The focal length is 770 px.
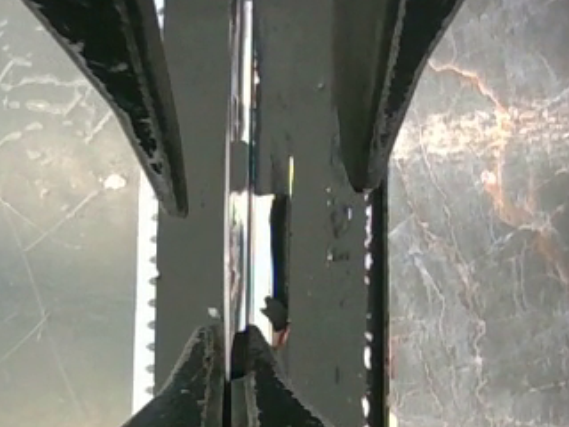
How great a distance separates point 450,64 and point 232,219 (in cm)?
12.1

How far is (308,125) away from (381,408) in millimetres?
131

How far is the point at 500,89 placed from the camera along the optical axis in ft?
1.045

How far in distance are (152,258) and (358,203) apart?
0.372ft

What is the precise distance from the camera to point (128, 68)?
11.7cm

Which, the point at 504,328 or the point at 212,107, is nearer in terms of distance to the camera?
the point at 504,328

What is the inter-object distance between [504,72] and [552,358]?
0.115 metres

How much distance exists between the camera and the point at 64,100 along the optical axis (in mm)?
430

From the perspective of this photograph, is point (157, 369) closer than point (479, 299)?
No

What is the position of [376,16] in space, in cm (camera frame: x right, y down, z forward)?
(1.4, -3.1, 12.3)

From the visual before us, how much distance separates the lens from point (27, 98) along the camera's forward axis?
445mm

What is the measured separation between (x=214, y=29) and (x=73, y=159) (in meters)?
0.108

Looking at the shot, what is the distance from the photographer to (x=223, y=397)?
10.4 centimetres

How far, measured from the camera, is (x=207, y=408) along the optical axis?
99 millimetres

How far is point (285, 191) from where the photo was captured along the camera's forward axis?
0.359m

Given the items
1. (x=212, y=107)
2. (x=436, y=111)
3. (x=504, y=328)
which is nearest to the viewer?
(x=504, y=328)

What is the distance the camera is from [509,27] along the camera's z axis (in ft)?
1.050

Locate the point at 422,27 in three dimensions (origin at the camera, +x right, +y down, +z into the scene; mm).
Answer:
(21, -28, 121)

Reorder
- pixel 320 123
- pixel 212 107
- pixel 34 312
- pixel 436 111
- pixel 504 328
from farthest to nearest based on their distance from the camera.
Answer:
pixel 34 312 > pixel 212 107 > pixel 320 123 > pixel 436 111 > pixel 504 328

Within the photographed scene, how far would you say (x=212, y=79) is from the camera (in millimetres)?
384

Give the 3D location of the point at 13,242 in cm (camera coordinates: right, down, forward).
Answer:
(-15.8, 1.7, 43.7)

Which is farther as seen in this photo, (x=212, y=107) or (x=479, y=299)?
(x=212, y=107)

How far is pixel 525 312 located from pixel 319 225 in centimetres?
9.7
